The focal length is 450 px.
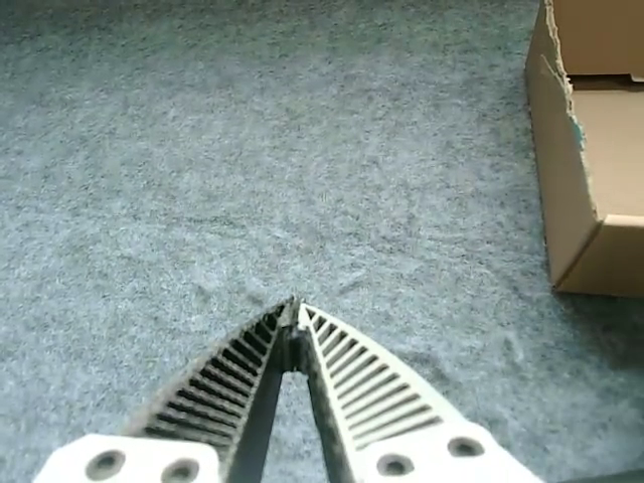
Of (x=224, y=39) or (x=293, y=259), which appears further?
(x=224, y=39)

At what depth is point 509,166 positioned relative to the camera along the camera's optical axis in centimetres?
23.1

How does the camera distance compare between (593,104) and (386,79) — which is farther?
(386,79)

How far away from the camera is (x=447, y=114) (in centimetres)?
25.6

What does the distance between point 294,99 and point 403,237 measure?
0.397 feet

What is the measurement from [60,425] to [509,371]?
0.18 m

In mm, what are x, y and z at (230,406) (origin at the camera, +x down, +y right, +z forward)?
(32, -18, 89)

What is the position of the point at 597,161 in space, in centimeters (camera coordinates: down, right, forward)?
(-3.9, 13.5, 22.3)

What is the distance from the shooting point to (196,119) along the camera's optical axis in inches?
11.16

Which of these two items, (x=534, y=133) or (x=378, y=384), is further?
(x=534, y=133)

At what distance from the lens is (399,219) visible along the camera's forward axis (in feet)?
0.73

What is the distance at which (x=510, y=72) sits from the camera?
0.27 m

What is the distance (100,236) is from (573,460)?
236 mm

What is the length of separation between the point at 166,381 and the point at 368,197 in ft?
0.42

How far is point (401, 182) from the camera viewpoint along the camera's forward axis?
0.770 feet

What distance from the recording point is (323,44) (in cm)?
30.6

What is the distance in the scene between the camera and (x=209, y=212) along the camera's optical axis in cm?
24.1
